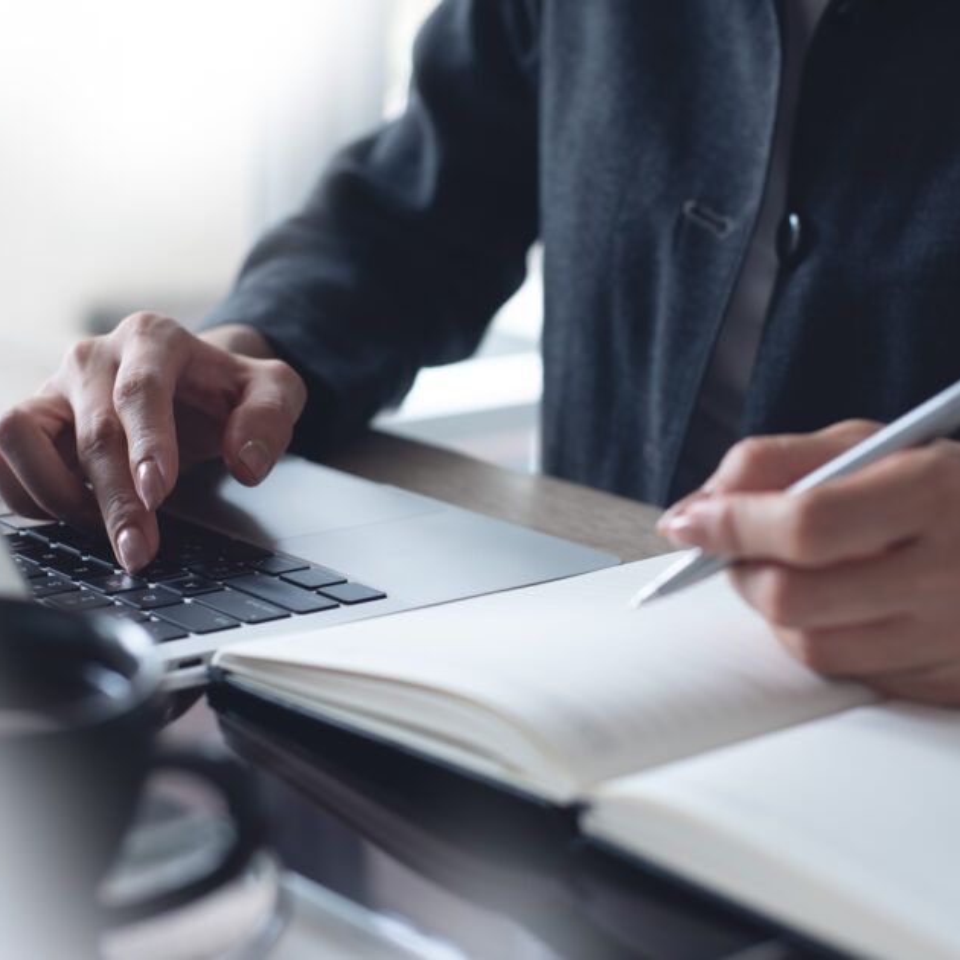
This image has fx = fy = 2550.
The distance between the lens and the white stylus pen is 61.5 cm.
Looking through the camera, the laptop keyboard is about 71.4 cm away.
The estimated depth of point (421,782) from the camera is 58.7 cm.
